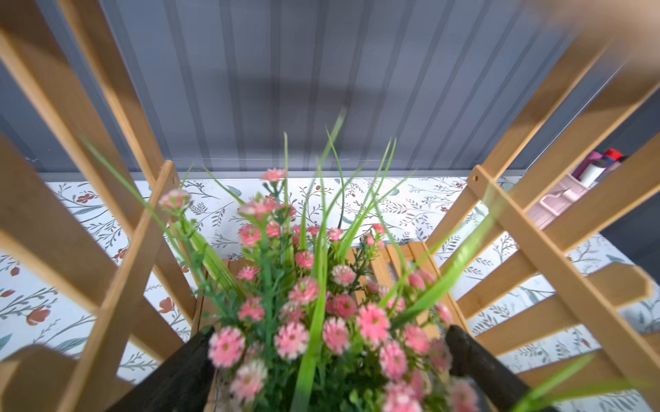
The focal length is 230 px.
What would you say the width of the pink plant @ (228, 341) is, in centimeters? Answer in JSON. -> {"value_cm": 1.2}
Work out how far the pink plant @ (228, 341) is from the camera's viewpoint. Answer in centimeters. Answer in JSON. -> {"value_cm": 7.9}
